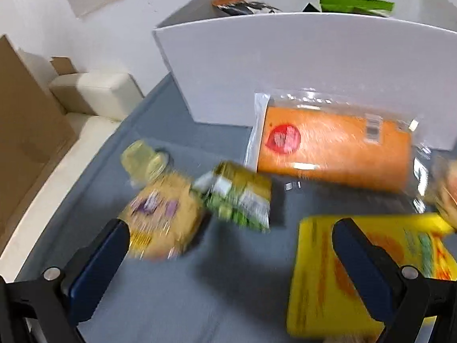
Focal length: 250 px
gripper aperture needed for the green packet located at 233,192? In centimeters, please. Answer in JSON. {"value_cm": 5.5}
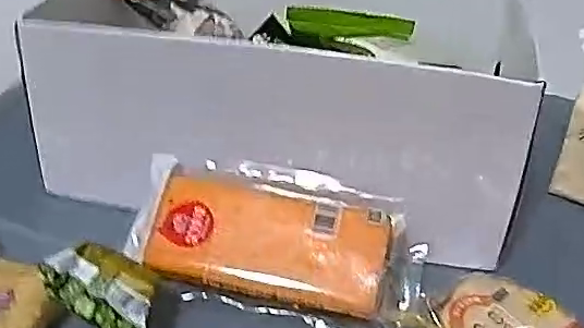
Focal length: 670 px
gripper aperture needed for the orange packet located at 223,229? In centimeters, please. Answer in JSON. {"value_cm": 5.6}
